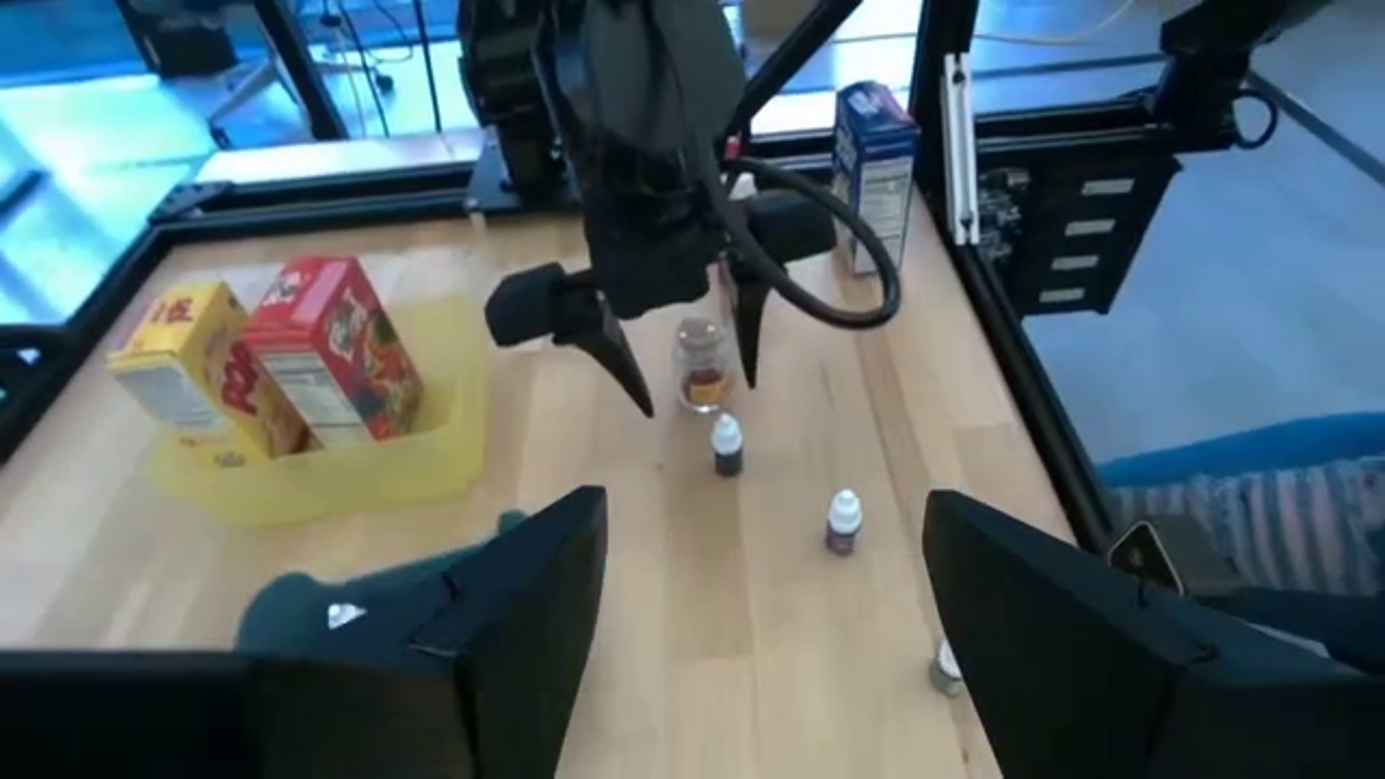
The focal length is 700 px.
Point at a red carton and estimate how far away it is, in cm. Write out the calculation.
Position in the image: (319, 336)
Edge pixels: (280, 384), (390, 323)
Size in pixels = sqrt((390 - 280)^2 + (384 - 323)^2) = 126 px
True size ≈ 7.7 cm
Distance from the camera = focal length * true size / size in pixels = 700 * 7.7 / 126 = 42.8 cm
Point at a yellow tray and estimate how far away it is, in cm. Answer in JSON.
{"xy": [325, 483], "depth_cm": 41.7}
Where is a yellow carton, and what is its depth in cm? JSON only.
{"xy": [185, 366], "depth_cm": 37.8}
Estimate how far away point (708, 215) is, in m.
0.327
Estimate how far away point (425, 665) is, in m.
0.056
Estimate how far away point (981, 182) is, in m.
0.664
